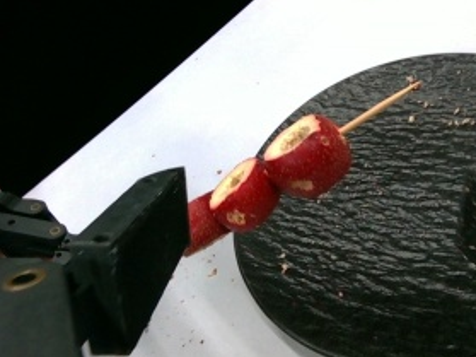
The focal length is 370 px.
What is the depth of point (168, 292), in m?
0.258
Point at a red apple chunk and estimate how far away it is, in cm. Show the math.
Position in the image: (307, 156)
Opposite edges: (274, 184), (340, 134)
Span in the image = sqrt((340 - 274)^2 + (184 - 134)^2) = 83 px
Physical span ≈ 3.0 cm
Distance = focal length * physical span / span in the image = 370 * 3.0 / 83 = 13.4 cm
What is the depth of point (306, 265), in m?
0.206
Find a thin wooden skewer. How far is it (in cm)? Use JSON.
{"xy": [415, 84], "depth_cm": 25.5}
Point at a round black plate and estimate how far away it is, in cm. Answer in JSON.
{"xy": [364, 284], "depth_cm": 18.5}
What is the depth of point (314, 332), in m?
0.172
